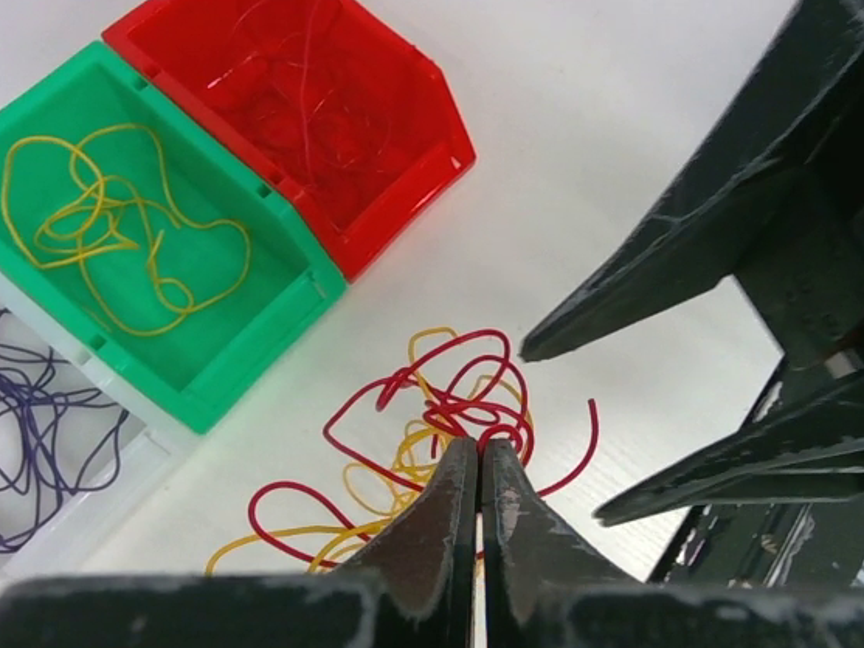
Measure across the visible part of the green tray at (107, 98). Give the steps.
Real span ≈ 12.0 cm
Edges: (52, 317), (210, 137)
Span in the image = √((210 - 52)² + (317 - 137)²) = 240 px
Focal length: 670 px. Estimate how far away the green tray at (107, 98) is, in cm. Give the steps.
Depth = focal length · real span / span in the image = 670 · 12.0 / 240 = 33.5 cm
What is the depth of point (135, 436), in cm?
35.1
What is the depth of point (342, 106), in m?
0.44
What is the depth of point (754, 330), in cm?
47.8
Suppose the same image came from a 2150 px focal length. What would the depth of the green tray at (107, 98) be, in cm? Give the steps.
Depth = focal length · real span / span in the image = 2150 · 12.0 / 240 = 107.5 cm
